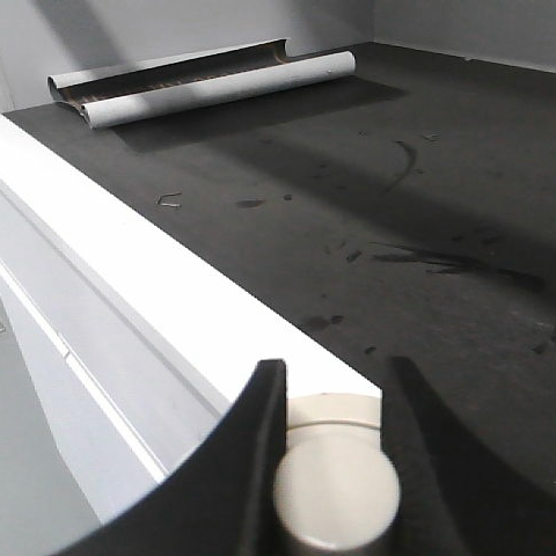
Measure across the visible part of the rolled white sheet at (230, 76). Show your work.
Physical size ≈ 44.3 cm
Endpoints: (62, 104), (354, 56)
Apparent size = √((354 − 62)² + (104 − 56)²) = 296 px
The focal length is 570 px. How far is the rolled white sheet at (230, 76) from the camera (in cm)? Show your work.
Depth = focal length × physical size / apparent size = 570 × 44.3 / 296 = 85.3 cm
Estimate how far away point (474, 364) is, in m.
0.341
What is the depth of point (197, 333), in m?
0.333
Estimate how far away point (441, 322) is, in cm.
37.5
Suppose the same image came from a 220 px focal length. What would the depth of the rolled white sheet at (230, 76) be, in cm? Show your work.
Depth = focal length × physical size / apparent size = 220 × 44.3 / 296 = 32.9 cm
